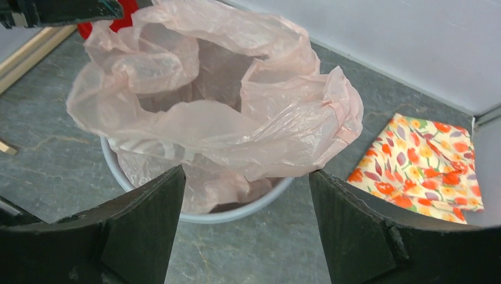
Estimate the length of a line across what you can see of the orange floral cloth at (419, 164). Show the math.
Actual size ≈ 27.0 cm
Edge pixels: (367, 150), (477, 180)
Size in pixels = √((477 - 367)² + (180 - 150)²) = 114 px
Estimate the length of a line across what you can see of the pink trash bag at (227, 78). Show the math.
Actual size ≈ 23.1 cm
Edge pixels: (125, 173), (289, 21)
Size in pixels = √((289 - 125)² + (173 - 21)²) = 224 px
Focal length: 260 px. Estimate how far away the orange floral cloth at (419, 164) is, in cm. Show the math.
Distance = focal length × actual size / size in pixels = 260 × 27.0 / 114 = 61.6 cm
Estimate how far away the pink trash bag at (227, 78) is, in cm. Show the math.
Distance = focal length × actual size / size in pixels = 260 × 23.1 / 224 = 26.8 cm
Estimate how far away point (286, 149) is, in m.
0.203
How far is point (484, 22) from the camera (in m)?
0.526
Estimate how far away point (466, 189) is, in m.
0.570
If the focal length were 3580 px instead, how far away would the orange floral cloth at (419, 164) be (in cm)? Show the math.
Distance = focal length × actual size / size in pixels = 3580 × 27.0 / 114 = 847.9 cm
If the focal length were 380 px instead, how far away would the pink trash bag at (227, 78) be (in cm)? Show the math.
Distance = focal length × actual size / size in pixels = 380 × 23.1 / 224 = 39.2 cm
